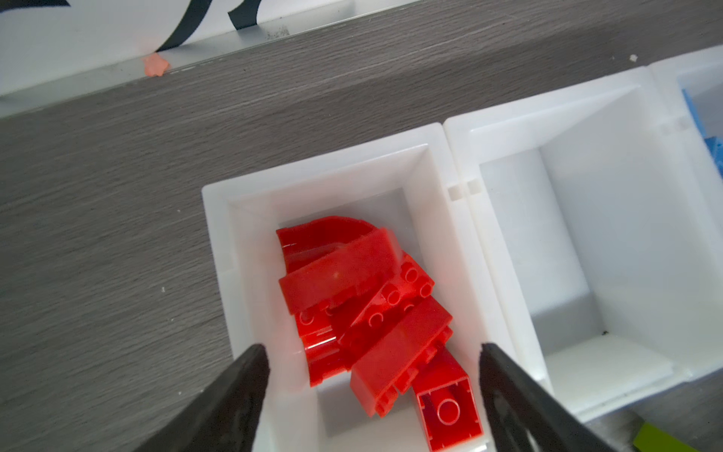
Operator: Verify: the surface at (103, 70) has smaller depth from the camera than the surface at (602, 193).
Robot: No
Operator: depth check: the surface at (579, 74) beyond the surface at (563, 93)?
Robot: Yes
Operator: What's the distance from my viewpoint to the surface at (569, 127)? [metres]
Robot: 0.180 metres
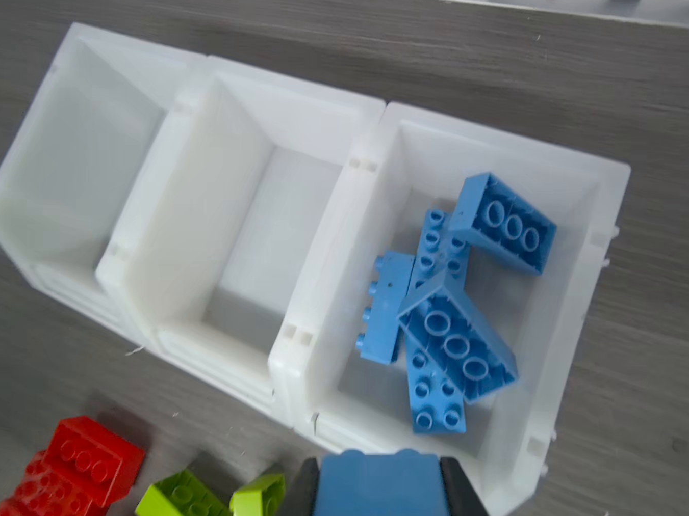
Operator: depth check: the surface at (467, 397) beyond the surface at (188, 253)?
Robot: No
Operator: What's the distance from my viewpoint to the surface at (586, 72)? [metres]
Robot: 0.240 metres
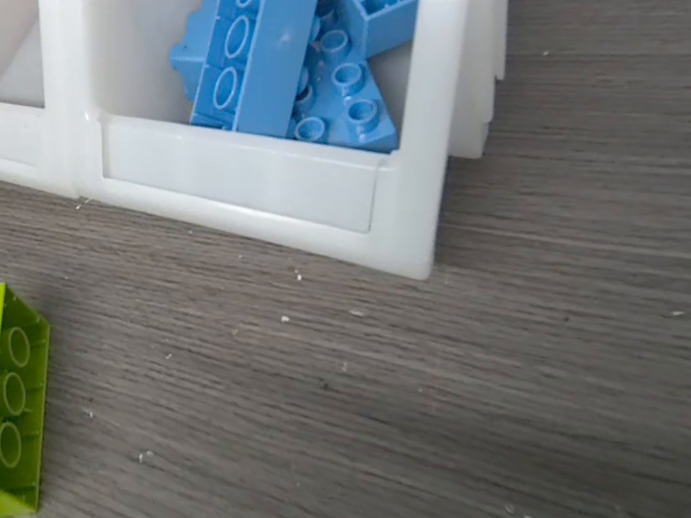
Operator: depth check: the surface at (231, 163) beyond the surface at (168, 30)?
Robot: No
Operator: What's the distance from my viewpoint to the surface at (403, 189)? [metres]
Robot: 0.177 metres
